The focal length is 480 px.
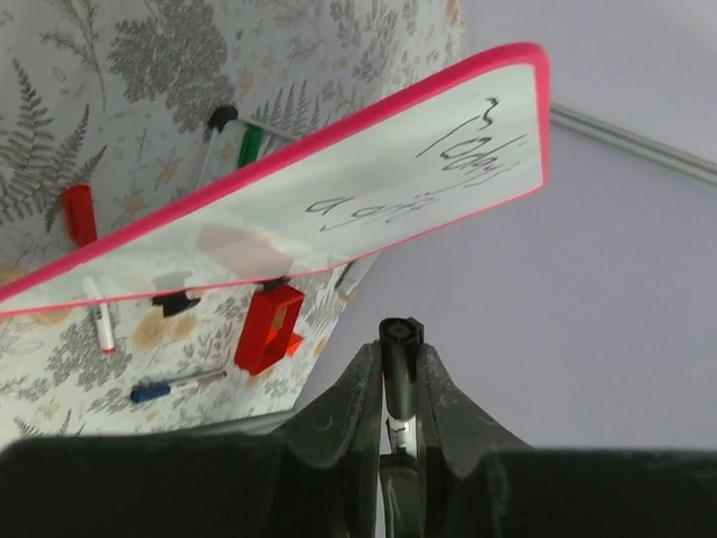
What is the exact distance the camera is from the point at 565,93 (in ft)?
2.79

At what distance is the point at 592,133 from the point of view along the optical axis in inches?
34.51

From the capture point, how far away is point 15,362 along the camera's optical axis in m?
0.32

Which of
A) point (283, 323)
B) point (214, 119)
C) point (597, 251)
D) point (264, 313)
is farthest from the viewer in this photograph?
point (597, 251)

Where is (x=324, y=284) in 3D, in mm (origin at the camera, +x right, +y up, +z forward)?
(-51, -23, 756)

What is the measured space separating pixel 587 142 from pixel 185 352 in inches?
31.31

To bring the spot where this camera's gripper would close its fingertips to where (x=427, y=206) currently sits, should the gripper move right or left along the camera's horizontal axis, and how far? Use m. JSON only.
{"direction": "right", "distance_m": 0.046}

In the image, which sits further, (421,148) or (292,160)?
(421,148)

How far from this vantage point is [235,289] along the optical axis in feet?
1.71

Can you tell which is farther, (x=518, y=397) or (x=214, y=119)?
(x=518, y=397)

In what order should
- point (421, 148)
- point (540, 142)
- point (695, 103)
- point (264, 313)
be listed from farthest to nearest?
point (695, 103), point (264, 313), point (540, 142), point (421, 148)

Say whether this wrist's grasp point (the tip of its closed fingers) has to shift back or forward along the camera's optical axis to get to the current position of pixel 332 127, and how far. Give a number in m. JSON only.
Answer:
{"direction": "forward", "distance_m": 0.026}

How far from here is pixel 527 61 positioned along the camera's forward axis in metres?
0.16

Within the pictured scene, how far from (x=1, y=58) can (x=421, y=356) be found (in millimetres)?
248

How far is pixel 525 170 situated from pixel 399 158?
0.642 feet

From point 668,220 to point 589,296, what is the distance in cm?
20.3

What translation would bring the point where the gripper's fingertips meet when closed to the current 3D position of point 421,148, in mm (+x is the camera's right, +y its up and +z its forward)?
(19, 76, 74)

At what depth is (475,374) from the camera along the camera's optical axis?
85.4cm

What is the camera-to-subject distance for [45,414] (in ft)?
1.18

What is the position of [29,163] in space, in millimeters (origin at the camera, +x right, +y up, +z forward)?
(-174, 56, 270)

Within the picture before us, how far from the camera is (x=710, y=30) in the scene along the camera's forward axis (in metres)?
0.61

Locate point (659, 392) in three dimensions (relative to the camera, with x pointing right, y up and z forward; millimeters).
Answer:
(519, -214, 782)

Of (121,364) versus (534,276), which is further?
(534,276)

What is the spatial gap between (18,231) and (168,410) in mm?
278

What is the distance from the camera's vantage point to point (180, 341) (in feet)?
1.56

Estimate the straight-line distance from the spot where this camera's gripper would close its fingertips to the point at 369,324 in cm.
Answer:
76.4

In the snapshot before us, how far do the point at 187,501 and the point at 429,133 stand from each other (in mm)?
194
